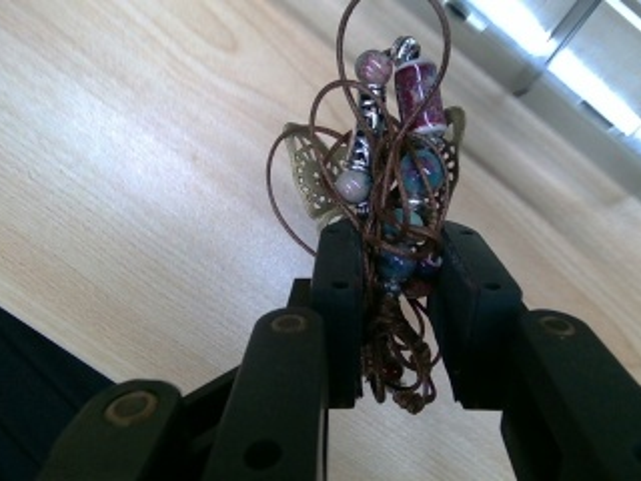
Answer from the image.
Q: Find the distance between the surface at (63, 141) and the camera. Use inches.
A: roughly 6.6 inches
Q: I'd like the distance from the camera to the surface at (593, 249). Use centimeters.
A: roughly 15.1 centimeters
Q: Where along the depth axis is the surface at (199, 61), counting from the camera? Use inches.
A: roughly 6.2 inches
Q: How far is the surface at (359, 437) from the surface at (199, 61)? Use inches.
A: roughly 6.1 inches
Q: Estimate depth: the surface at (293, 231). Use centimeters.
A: roughly 16.3 centimeters
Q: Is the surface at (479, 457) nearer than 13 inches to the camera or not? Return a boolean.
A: true
